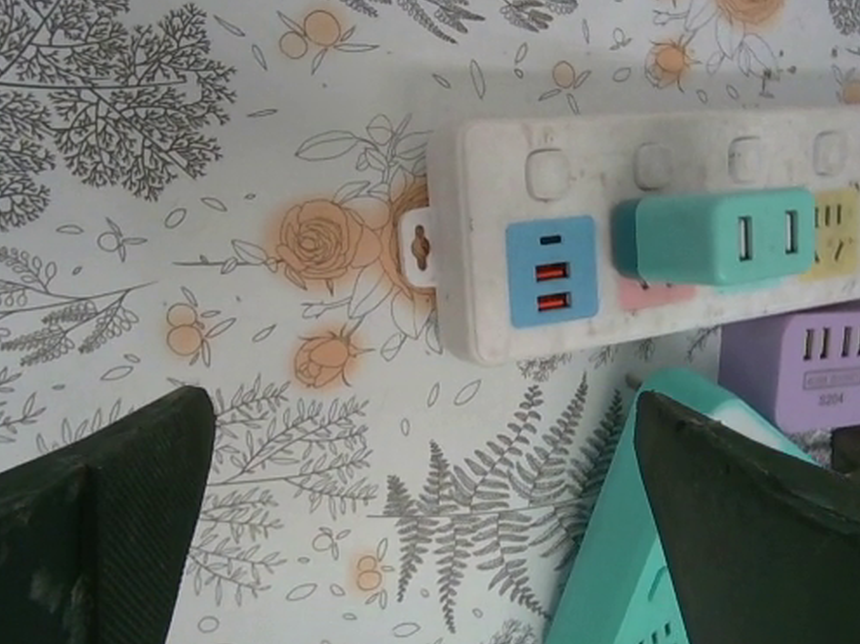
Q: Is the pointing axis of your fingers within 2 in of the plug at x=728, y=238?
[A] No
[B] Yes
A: A
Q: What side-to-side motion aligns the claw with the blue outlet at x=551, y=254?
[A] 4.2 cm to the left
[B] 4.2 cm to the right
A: B
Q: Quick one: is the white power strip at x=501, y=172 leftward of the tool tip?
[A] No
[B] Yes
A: A
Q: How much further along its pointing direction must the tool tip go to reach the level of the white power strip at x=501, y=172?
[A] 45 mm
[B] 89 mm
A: B
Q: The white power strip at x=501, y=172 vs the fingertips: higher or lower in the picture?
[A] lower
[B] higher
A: B
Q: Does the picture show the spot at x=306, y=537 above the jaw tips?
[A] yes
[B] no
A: B
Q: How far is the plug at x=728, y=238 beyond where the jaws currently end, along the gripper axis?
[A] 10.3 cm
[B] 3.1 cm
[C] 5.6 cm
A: C
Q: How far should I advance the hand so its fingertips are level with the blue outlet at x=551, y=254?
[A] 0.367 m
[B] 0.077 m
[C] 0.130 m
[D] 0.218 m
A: B
